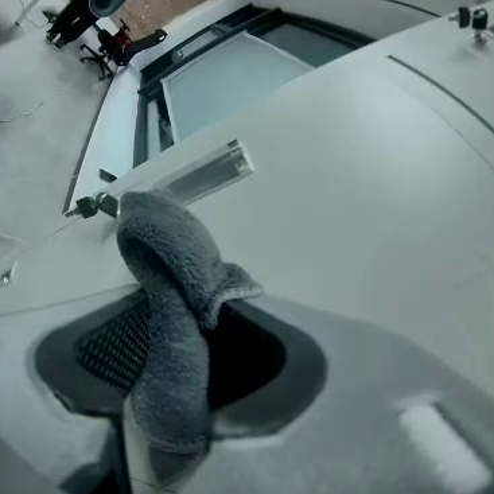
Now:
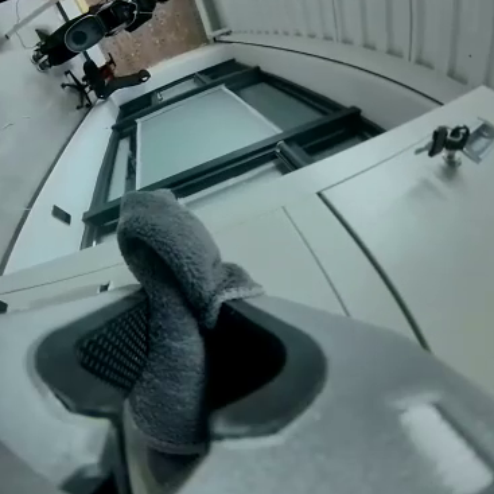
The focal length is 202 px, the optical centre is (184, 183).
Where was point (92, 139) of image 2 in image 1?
[121, 105]
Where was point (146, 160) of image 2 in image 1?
[178, 118]
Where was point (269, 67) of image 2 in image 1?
[291, 7]
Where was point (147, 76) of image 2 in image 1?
[164, 34]
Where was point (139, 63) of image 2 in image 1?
[152, 25]
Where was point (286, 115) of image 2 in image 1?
[316, 52]
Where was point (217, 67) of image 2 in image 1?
[235, 15]
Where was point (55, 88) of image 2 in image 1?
[75, 63]
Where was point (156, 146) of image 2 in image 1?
[187, 102]
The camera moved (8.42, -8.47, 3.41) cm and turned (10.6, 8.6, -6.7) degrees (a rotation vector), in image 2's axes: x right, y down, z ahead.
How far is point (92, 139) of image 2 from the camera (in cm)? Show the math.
Match in image 1: (121, 105)
Lens distortion: too large to triangulate
Estimated depth ≈ 219.0 cm
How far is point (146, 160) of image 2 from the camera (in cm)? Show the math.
Match in image 1: (178, 118)
Lens distortion: small
With the camera's turn undone = (178, 118) rotated by (-10.6, -8.6, 6.7) degrees = (153, 155)
Disparity in x = 153 - 146 = 7 px, too small to triangulate
Estimated depth ≈ 194.0 cm
